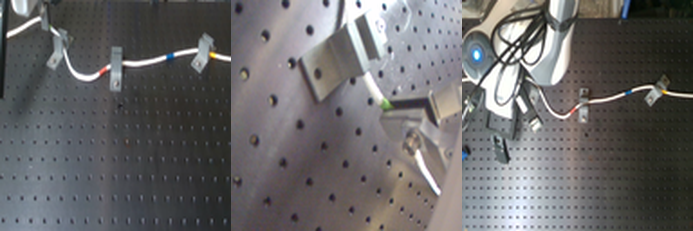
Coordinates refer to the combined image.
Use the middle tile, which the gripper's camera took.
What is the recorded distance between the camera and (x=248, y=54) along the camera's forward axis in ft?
0.375

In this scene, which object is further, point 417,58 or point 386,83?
point 417,58

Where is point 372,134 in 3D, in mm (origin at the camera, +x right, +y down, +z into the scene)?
(23, 13, 181)

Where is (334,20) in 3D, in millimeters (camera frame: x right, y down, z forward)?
(-11, -61, 153)

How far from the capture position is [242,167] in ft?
0.377

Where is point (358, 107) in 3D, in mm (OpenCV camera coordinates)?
(9, -6, 170)

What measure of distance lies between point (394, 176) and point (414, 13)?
0.152 meters

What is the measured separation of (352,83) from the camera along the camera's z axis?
0.175m

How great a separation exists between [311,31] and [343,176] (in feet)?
0.322

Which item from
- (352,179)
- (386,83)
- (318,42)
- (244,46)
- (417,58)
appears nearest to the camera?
(244,46)

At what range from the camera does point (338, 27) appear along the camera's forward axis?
0.155 m

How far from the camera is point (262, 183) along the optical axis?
0.405 feet

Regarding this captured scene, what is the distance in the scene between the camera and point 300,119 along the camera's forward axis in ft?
0.465

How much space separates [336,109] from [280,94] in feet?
0.169

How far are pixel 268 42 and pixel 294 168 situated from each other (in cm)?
7.3

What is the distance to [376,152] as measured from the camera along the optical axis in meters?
0.188

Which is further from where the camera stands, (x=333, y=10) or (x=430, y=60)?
(x=430, y=60)

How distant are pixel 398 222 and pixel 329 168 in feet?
0.378

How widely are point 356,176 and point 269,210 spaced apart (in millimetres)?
81

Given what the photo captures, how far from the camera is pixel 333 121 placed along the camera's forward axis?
155 millimetres

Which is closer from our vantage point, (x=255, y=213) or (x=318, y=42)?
(x=255, y=213)

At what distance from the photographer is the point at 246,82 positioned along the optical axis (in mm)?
115

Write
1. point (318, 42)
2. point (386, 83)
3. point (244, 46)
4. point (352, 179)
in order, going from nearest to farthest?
point (244, 46)
point (318, 42)
point (352, 179)
point (386, 83)
